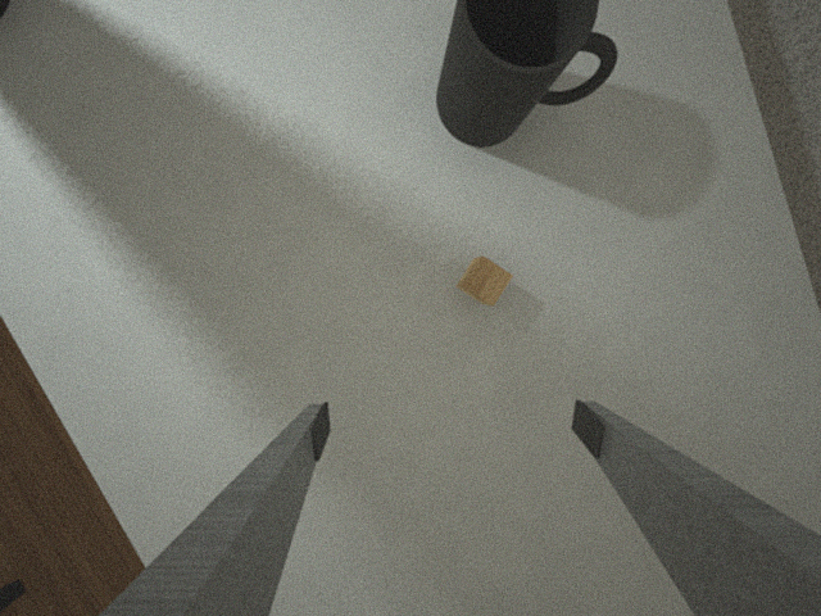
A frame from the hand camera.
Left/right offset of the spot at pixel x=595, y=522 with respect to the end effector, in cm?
right 17.5 cm

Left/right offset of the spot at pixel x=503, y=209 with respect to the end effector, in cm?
right 7.2 cm

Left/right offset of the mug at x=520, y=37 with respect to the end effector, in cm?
right 7.4 cm

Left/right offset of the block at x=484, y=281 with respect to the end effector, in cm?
right 4.8 cm

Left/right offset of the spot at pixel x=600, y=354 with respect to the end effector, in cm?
right 17.2 cm

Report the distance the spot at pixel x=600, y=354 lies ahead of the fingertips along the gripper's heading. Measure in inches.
7.2 in

